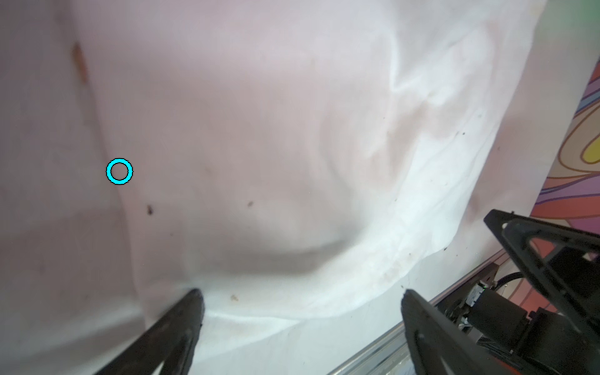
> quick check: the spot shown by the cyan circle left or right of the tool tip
Left
